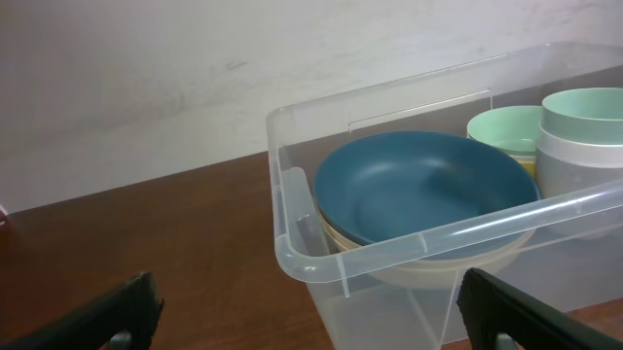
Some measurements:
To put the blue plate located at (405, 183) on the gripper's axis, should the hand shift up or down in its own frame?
down

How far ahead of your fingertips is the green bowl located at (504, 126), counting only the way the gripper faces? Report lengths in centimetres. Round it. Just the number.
33

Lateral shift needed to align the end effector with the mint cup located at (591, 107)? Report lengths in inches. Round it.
right by 10

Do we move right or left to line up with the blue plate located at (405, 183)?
right

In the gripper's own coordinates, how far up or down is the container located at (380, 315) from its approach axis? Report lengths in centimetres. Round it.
down by 11

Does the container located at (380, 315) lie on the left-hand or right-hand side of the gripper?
right

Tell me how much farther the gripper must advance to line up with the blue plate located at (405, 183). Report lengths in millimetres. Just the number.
262

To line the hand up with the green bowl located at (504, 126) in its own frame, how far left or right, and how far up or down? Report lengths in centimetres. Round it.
right by 25, then down by 5

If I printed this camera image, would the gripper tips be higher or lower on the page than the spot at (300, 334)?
higher

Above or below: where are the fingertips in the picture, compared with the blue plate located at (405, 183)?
below

